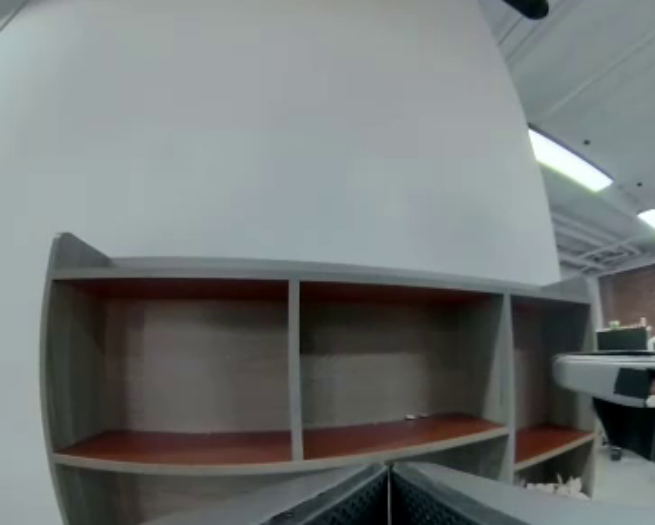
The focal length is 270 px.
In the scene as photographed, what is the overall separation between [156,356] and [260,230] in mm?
256

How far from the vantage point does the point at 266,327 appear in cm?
41.7

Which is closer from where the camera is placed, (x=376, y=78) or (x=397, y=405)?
(x=397, y=405)

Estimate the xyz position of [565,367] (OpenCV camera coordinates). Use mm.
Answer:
(180, 71, 147)

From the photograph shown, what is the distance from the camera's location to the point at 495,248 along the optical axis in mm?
532

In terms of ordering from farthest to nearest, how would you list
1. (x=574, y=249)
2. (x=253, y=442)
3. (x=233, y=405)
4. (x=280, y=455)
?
(x=574, y=249) > (x=233, y=405) > (x=253, y=442) > (x=280, y=455)

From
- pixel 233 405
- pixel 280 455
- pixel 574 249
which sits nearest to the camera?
pixel 280 455

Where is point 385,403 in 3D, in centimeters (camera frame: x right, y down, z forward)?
(9.1, 23.0, 40.0)

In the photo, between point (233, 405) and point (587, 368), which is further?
point (233, 405)

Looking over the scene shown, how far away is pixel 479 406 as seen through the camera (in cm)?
36.2

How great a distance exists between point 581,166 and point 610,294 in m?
3.201

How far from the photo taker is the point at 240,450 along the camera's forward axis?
285 millimetres

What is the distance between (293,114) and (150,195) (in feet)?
1.000

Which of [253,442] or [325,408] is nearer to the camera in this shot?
[253,442]

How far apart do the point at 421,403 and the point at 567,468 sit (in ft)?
1.261

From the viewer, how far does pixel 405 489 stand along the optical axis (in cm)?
7.3

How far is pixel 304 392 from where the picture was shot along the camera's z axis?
15.39 inches

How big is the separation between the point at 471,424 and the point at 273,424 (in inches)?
12.27

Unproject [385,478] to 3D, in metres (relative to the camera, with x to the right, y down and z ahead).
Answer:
(0.019, 0.080, 0.079)

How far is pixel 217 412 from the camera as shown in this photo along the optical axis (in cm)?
36.5

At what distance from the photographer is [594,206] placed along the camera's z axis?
236.4 cm

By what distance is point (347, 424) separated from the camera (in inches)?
15.03

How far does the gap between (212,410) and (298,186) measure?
1.292 feet
